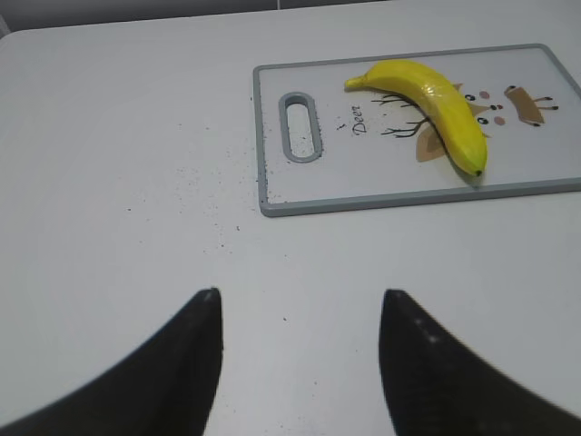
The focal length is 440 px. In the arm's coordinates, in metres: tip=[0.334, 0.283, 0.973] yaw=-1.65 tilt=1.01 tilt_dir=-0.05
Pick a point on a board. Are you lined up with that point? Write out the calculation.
Board: at (363, 195)
Going straight down, the gripper lands: below the picture
Offset right in the picture ≈ 0.052 m
Offset up in the picture ≈ 0.215 m
Picture right, in the arm's axes = (cos(yaw), sin(yaw)) = (cos(-1.65), sin(-1.65)) = (-0.079, -0.997)
Picture up, in the arm's axes = (-sin(yaw), cos(yaw)) = (0.997, -0.079)
Move = offset right · picture right + offset up · picture up = 0.052 · (-0.079, -0.997) + 0.215 · (0.997, -0.079) = (0.210, -0.069) m
Target = tip + move = (0.334, 0.283) + (0.210, -0.069) = (0.544, 0.214) m
Length of the move = √(0.210² + (-0.069)²) = 0.221 m
Lined up (within 0.02 m)? 0.221 ≥ 0.02, so no
